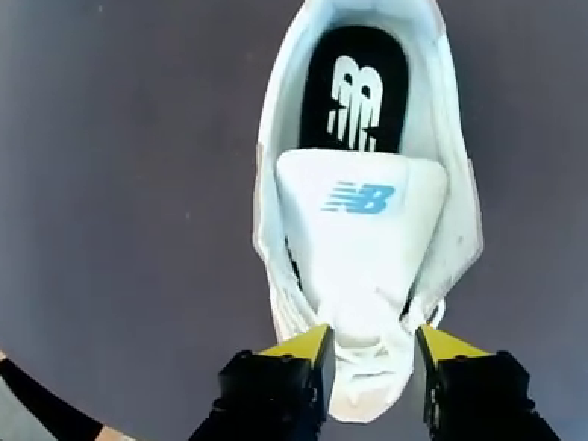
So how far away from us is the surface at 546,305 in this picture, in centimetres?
21.4 centimetres.
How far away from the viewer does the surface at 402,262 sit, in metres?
0.132 metres.
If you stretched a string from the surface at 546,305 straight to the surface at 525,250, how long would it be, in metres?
0.067 metres.
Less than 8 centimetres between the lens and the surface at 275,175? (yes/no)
No.
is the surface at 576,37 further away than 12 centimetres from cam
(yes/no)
Yes.
